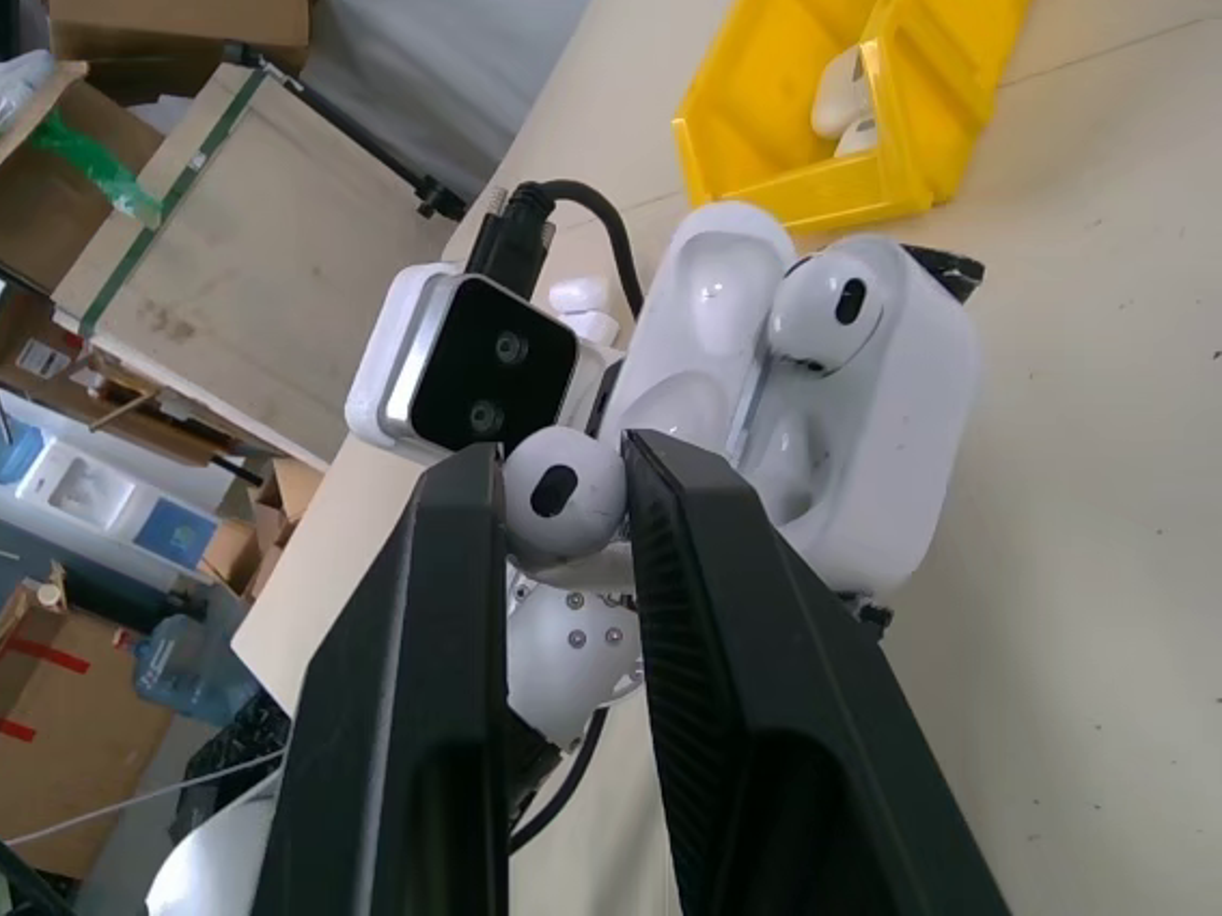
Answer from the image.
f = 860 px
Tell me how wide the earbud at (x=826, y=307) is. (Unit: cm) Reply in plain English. The real-world width of the earbud at (x=826, y=307) is close to 1.5 cm.
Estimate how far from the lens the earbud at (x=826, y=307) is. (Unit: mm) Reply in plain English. The distance between the lens and the earbud at (x=826, y=307) is 122 mm.
